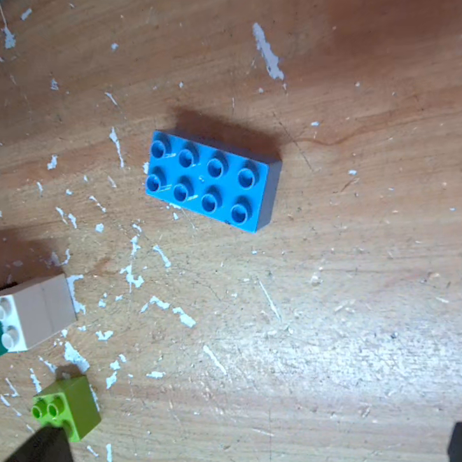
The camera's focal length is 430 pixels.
The vertical direction in the picture that takes the blue brick at x=215, y=182 to the lime green studded cube at x=62, y=408 is down.
The lime green studded cube at x=62, y=408, compared to the blue brick at x=215, y=182, appears on the left side in the image.
